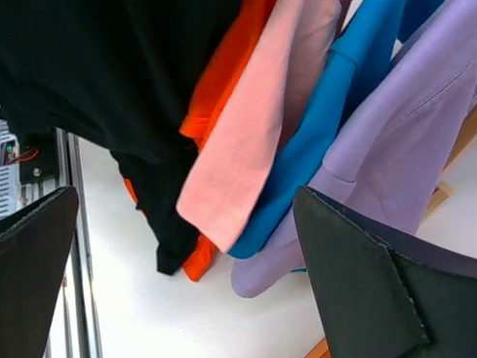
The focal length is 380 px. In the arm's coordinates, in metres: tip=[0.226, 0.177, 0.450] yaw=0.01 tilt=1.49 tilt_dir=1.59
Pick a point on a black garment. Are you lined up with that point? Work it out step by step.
Black garment: at (89, 15)
Going straight down, the gripper lands at: (209, 351)
Offset right in the picture ≈ -0.058 m
Offset up in the picture ≈ 0.125 m
Picture right, in the arm's axes = (cos(yaw), sin(yaw)) = (cos(0.01), sin(0.01)) = (1.000, 0.010)
Picture up, in the arm's axes = (-sin(yaw), cos(yaw)) = (-0.010, 1.000)
Move = offset right · picture right + offset up · picture up = -0.058 · (1.000, 0.010) + 0.125 · (-0.010, 1.000) = (-0.059, 0.124) m
New position = tip + move = (0.226, 0.177) + (-0.059, 0.124) = (0.167, 0.301) m
Length of the move = √((-0.059)² + 0.124²) = 0.137 m
Lined up (within 0.02 m)? 0.137 ≥ 0.02, so no
